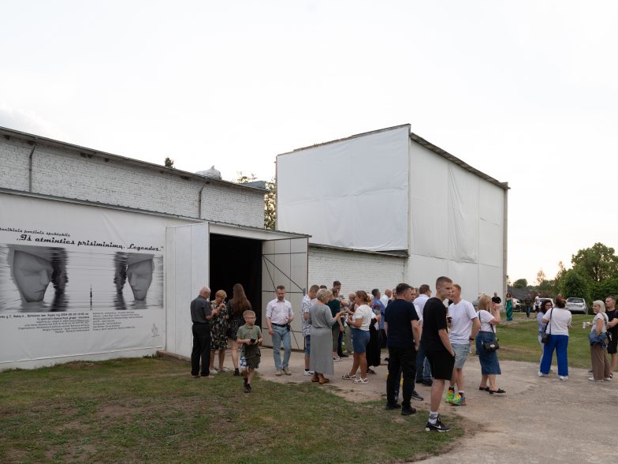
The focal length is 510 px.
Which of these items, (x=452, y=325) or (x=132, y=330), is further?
(x=132, y=330)

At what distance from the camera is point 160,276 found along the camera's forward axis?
12.3m

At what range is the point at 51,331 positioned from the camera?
10256 mm

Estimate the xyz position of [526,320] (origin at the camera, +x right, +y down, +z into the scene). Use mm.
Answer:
(13056, 5330, 30357)

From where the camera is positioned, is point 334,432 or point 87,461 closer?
point 87,461

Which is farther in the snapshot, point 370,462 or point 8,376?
point 8,376

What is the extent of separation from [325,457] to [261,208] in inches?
718

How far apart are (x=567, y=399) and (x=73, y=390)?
311 inches

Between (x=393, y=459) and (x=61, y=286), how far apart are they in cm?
798

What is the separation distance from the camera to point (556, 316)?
9.71 meters

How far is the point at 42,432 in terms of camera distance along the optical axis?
583 cm

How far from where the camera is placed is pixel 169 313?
12.2 meters

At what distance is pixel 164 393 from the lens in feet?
26.0

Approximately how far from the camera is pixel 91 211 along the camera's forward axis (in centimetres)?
1112

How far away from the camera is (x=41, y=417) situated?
635 centimetres

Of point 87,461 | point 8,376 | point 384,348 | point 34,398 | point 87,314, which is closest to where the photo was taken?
point 87,461

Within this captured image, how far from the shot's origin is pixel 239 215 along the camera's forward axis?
21.7 meters

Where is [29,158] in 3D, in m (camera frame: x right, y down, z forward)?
(-8.27, -2.18, 15.32)

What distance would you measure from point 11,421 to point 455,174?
2535cm

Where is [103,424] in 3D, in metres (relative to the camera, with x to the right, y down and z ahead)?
(-2.45, 2.31, 6.16)

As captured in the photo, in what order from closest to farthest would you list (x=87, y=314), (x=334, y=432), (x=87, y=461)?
(x=87, y=461)
(x=334, y=432)
(x=87, y=314)

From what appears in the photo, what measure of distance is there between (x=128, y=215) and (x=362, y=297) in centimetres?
583

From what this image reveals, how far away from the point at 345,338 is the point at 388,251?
1037 centimetres
